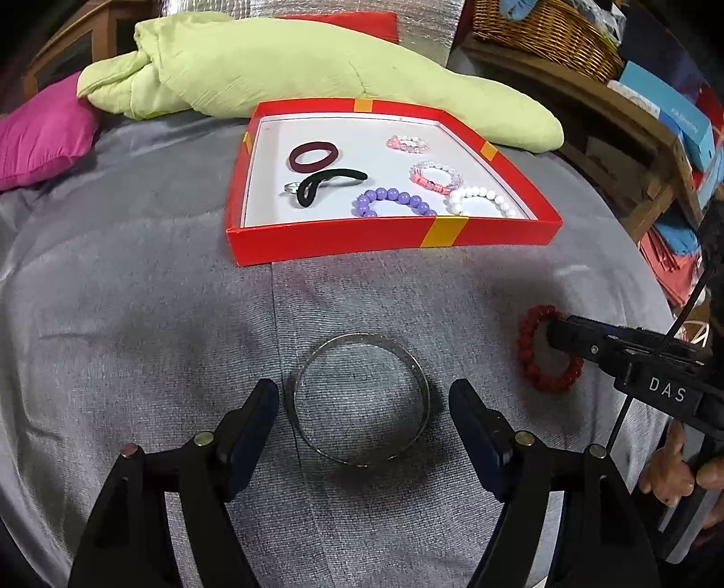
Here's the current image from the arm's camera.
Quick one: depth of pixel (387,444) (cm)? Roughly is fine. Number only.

11

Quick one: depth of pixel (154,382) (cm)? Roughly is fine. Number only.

11

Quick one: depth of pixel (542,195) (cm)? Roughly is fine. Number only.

21

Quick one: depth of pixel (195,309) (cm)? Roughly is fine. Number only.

14

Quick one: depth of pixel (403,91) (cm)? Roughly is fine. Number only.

30

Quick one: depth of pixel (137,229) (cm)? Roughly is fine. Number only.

17

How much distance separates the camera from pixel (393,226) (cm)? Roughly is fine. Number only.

16

